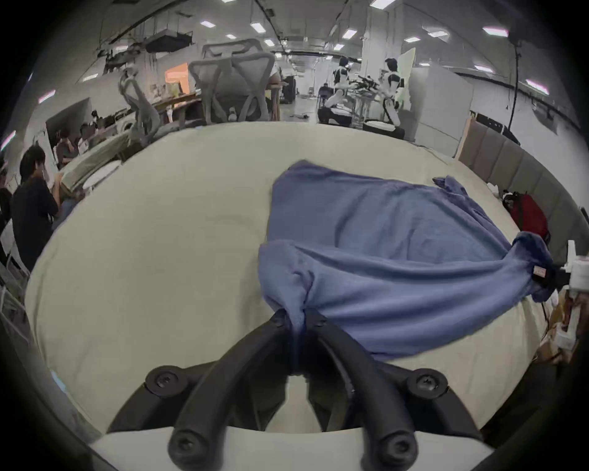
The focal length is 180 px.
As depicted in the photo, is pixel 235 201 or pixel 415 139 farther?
pixel 415 139

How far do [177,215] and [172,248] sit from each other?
7.9cm

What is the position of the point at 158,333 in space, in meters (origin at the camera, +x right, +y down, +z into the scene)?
(-0.144, 0.104, 0.131)

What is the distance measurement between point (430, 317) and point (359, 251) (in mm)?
124

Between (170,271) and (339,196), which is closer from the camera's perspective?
(170,271)

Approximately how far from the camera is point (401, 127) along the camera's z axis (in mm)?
2272

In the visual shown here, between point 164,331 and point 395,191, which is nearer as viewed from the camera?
point 164,331

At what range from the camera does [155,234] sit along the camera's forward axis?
23.0 cm

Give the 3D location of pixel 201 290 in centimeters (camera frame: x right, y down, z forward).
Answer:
(-10.4, 6.1, 17.4)

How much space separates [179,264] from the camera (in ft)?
0.64

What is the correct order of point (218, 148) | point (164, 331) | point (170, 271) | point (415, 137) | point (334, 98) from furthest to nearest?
point (334, 98), point (415, 137), point (218, 148), point (170, 271), point (164, 331)

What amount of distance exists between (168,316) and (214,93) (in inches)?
48.84

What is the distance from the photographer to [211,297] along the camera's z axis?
6.66 inches

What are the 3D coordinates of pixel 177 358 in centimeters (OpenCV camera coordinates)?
(-11.3, 11.9, 11.8)

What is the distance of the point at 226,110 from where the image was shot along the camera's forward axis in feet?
3.00

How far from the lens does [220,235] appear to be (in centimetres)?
23.2

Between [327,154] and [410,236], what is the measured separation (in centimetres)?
34.7

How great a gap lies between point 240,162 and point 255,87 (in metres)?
0.86

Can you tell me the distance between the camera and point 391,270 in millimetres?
171

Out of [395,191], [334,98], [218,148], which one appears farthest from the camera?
[334,98]

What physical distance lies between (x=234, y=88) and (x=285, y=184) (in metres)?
1.00

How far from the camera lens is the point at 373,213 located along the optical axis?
0.27 metres

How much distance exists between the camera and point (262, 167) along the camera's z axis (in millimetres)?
385
